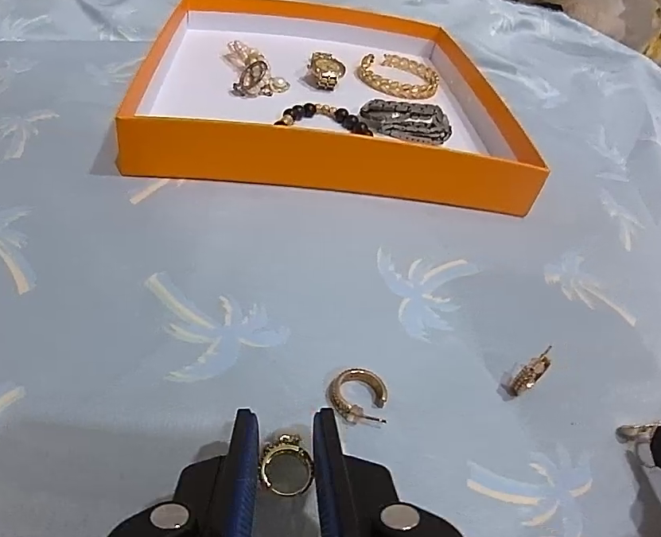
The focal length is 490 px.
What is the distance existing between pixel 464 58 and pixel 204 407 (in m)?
0.300

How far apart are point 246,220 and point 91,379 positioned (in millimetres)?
93

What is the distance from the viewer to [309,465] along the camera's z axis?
129 mm

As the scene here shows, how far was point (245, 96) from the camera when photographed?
278 millimetres

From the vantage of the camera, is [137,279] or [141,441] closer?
[141,441]

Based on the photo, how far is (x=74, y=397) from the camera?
0.129 metres

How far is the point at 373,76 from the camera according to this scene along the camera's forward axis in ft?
1.031

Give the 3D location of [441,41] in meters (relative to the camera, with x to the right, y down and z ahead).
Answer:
(0.092, -0.181, 0.357)

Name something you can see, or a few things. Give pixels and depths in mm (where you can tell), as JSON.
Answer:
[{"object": "gold bangle", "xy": [400, 71]}, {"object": "gold hoop earring", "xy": [356, 396]}, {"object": "small gold earring", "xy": [285, 469], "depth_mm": 128}, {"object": "orange box", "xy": [332, 169], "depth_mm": 216}]

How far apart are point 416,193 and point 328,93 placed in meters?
0.111

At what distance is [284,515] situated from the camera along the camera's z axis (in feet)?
0.389

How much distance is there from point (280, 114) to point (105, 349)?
17.7cm

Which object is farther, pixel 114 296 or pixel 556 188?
pixel 556 188

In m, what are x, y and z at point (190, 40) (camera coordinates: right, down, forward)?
(-0.100, -0.171, 0.326)

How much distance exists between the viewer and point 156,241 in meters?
0.181

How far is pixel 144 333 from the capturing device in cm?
15.1

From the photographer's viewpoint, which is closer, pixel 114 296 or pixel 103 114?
pixel 114 296

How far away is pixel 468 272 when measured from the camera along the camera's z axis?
0.674 ft
